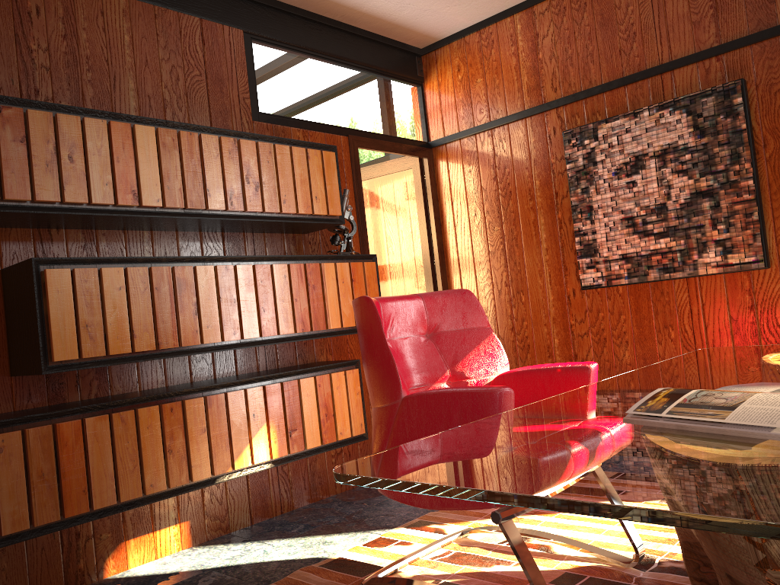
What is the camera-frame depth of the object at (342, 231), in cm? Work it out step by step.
Opposite edges: (344, 189), (343, 252)
Actual span across the line of sight: about 32.3 cm
Apparent span = sqrt((344 - 343)^2 + (252 - 189)^2) = 63 px
Focal length: about 680 px
Depth = focal length * actual span / apparent span = 680 * 32.3 / 63 = 348.6 cm
